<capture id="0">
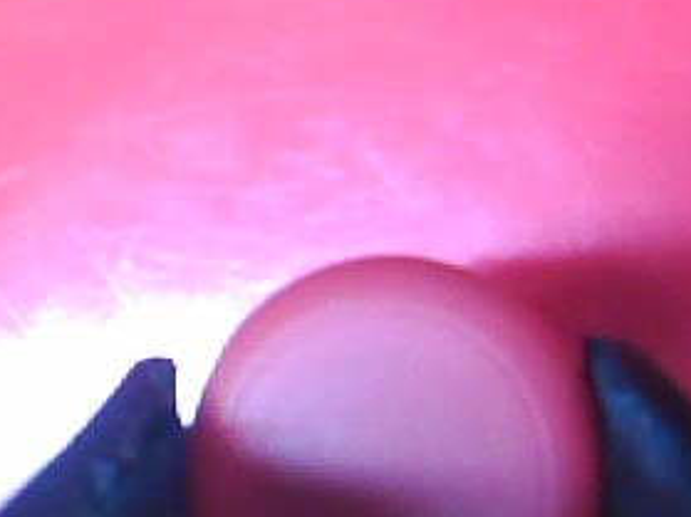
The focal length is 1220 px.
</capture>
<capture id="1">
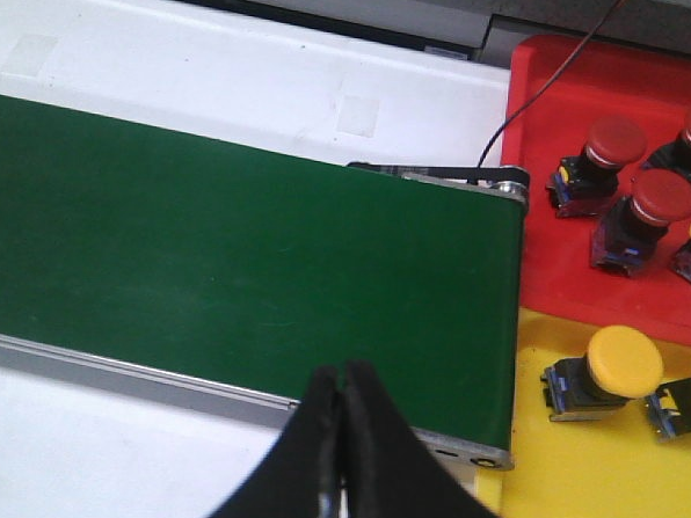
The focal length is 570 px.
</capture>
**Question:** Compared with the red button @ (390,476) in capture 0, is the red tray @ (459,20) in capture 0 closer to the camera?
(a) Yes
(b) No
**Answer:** b

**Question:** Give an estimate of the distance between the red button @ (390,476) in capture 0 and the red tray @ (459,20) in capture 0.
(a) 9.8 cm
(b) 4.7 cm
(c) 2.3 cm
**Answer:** a

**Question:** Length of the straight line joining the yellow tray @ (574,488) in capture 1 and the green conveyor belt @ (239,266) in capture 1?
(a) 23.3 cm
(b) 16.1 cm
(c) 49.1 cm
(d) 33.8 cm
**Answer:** a

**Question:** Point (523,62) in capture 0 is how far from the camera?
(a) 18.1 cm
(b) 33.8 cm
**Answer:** a

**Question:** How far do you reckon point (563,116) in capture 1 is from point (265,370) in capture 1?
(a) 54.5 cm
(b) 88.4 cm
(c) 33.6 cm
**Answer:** c

